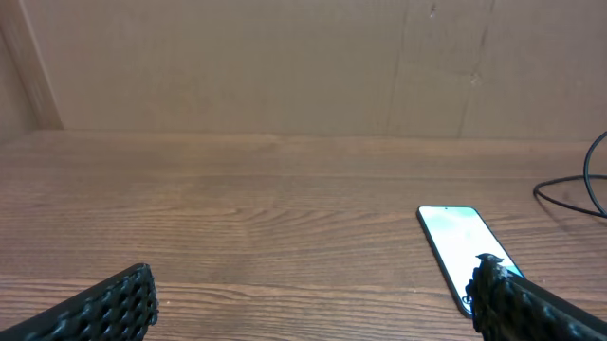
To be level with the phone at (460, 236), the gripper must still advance 0.214 meters.
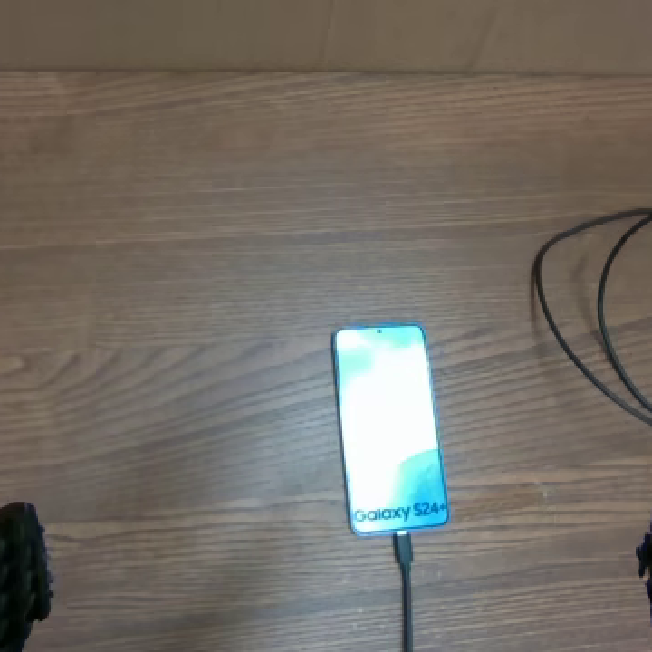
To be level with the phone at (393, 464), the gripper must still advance 0.285 meters.
